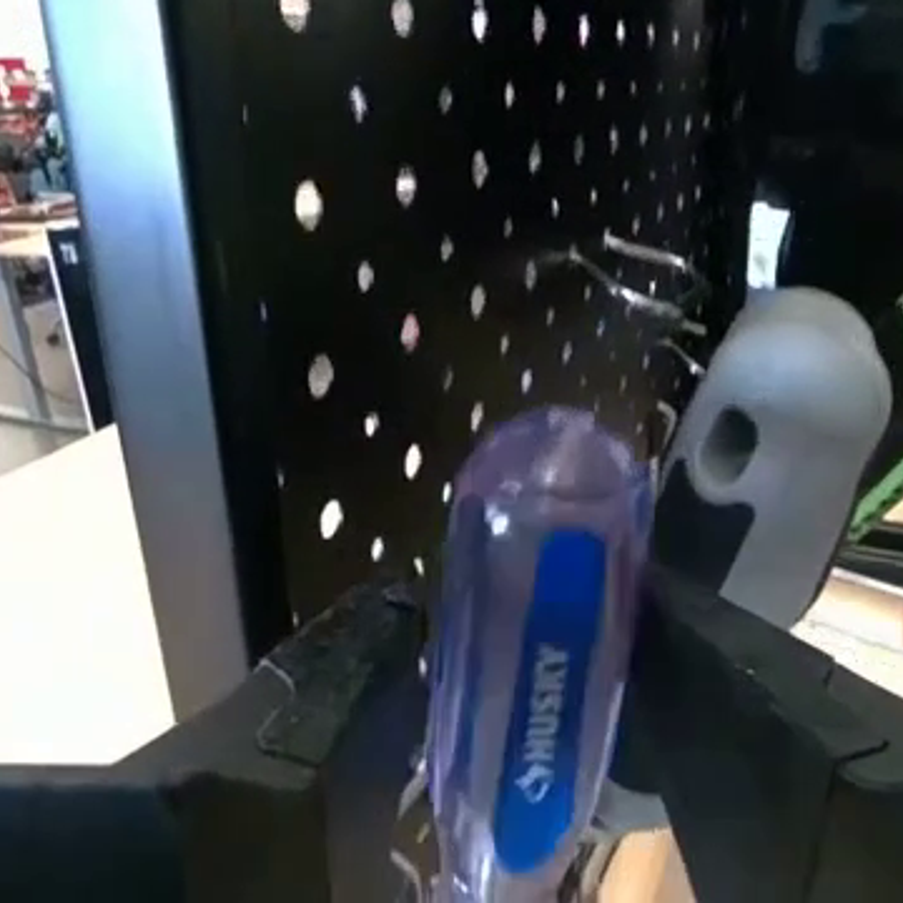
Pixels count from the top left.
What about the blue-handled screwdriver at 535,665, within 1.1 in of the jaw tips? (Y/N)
Y.
